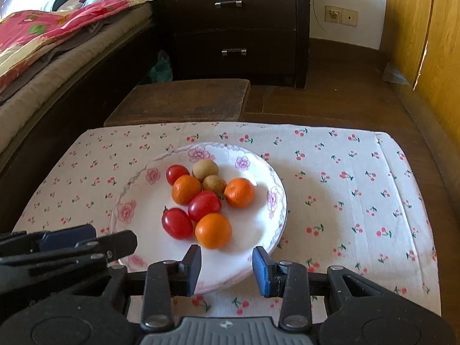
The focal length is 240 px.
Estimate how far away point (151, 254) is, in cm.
23.1
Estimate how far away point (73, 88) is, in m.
0.422
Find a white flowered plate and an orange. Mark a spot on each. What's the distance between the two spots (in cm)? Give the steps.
White flowered plate: pixel (259, 224), depth ≈ 23.7 cm
Orange: pixel (214, 230), depth ≈ 21.5 cm
Difference in the image plane ≈ 4.5 cm
Depth difference = 23.7 - 21.5 = 2.2 cm
Total distance = √(difference in the image plane² + depth difference²) = √(4.5² + 2.2²) = 5.0 cm
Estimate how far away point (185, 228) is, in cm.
23.1
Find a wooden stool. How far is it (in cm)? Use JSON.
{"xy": [198, 99], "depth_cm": 41.8}
